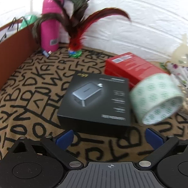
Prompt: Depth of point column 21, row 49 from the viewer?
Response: Depth: 10.9 in.

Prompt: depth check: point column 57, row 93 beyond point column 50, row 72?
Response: no

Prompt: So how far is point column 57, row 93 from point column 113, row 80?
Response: I'd say 4.6 in.

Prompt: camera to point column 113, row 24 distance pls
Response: The camera is 13.0 in from point column 113, row 24.

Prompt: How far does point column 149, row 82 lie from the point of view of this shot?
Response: I'd say 6.2 in.

